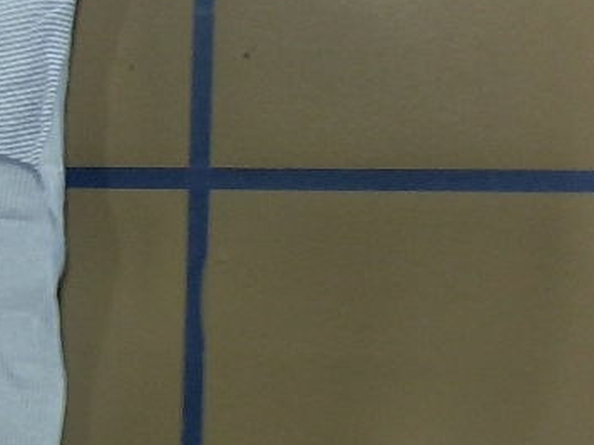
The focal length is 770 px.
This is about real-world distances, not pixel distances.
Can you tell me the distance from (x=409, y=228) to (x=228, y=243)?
0.265 feet

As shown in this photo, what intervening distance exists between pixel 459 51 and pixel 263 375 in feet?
0.55

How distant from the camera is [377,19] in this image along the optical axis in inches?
14.03

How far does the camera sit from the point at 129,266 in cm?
35.1

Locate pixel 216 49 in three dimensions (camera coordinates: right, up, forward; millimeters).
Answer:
(-37, 79, 359)

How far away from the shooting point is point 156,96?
0.36 meters

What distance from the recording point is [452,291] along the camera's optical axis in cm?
34.1

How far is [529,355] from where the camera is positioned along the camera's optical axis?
0.34 metres

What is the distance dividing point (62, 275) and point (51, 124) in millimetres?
69

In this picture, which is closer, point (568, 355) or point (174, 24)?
point (568, 355)

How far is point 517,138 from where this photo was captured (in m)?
0.35

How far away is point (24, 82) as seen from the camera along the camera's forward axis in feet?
1.15

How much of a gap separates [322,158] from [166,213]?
7.5 cm

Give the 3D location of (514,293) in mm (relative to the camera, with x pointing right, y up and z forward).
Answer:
(94, -31, 339)

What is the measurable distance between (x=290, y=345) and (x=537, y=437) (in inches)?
4.45

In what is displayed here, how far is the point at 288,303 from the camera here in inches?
13.58

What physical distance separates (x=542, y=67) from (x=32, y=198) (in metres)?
0.24

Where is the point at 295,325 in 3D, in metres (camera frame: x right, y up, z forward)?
(-0.001, -0.046, 0.344)

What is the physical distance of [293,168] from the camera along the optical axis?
0.35 metres
